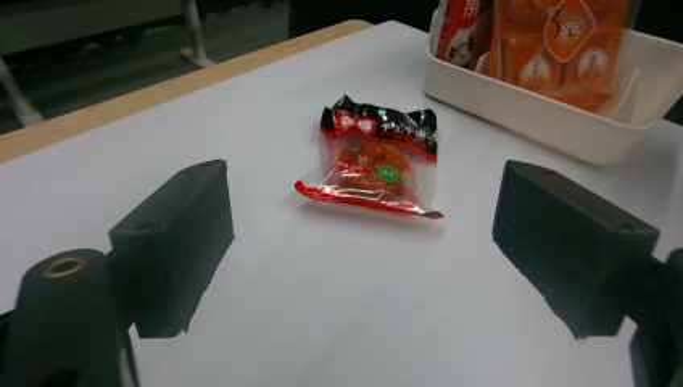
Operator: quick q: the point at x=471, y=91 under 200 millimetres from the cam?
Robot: No
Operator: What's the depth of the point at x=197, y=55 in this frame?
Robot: 1744 millimetres
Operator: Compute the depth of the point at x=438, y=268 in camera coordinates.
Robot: 250 millimetres
